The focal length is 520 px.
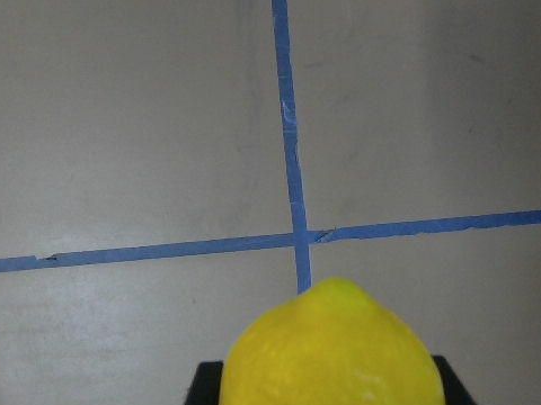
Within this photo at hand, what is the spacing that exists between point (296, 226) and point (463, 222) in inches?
4.67

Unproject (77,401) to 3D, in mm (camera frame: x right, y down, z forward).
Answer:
(-146, 150, 399)

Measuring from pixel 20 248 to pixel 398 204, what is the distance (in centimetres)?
26.9

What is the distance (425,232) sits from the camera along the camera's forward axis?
37.2 cm

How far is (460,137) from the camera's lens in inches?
14.11

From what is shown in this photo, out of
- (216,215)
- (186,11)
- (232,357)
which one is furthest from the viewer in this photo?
(216,215)

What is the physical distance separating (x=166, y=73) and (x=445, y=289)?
0.249m

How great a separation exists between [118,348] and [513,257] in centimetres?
29.5

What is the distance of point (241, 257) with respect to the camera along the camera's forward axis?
376mm

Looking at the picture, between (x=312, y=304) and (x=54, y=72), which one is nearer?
(x=312, y=304)

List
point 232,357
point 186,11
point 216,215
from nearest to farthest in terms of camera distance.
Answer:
1. point 232,357
2. point 186,11
3. point 216,215

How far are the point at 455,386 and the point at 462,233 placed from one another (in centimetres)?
25.6

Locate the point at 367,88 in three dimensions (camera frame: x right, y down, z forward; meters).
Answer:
(0.066, -0.077, 0.352)

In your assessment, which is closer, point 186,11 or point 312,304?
point 312,304

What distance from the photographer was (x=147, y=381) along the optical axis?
0.396 metres

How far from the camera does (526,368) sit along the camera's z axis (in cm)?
39.2

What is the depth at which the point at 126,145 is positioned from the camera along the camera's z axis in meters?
0.361

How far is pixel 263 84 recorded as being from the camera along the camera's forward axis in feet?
1.155

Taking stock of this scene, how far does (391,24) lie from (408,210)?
128 millimetres

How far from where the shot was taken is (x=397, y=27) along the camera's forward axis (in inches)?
13.55

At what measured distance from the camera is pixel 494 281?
37.9 centimetres

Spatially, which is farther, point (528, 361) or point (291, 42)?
point (528, 361)

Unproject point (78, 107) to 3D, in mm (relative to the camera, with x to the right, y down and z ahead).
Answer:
(-130, -64, 356)
